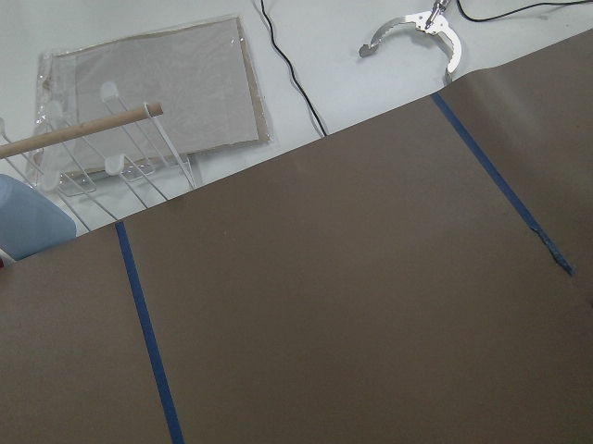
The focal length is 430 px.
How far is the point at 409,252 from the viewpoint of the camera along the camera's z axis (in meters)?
0.447

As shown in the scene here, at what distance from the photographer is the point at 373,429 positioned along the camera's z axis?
381 millimetres

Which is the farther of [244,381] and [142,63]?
[142,63]

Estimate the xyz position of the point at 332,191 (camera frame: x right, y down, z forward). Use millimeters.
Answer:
(39, -37, 483)

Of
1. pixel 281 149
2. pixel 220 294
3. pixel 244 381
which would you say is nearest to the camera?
pixel 244 381

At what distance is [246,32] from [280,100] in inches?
6.35

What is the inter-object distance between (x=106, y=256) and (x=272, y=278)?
0.187m

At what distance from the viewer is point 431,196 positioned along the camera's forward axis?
0.471 m

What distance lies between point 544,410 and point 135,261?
421mm

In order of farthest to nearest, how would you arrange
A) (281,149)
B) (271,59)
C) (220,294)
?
(271,59), (281,149), (220,294)

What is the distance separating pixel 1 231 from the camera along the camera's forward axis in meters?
0.455

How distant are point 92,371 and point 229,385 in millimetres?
138

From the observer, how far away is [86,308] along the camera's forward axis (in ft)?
1.471

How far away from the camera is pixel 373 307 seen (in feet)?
1.398

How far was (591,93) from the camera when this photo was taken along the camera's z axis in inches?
20.09

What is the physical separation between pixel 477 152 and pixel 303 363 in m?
0.303

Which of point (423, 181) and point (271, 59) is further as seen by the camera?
point (271, 59)

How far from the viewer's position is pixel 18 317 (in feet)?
1.475

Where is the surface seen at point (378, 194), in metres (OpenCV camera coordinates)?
(0.090, -0.033, 0.477)

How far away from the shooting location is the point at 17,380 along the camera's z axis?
1.387ft

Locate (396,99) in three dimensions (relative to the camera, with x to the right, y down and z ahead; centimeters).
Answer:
(15.1, -19.1, 65.6)

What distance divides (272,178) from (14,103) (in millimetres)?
514

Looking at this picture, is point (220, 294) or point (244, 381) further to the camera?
point (220, 294)
